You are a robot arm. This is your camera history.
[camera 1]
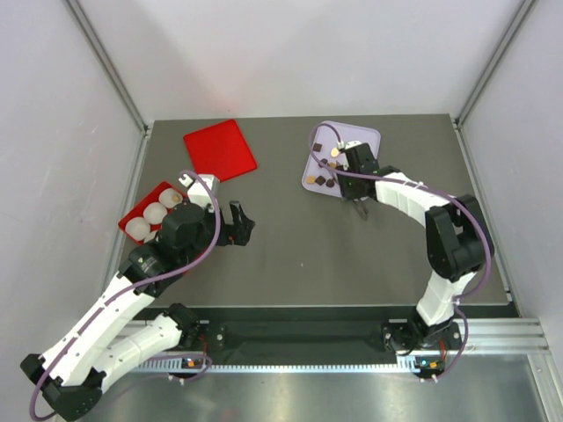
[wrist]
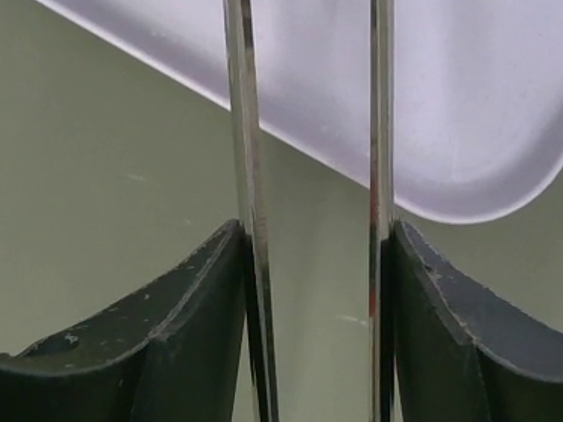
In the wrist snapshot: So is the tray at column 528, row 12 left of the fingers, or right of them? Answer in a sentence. I'd say right.
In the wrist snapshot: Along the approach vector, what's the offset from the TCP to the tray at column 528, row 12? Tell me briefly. Something like 7.4 cm.
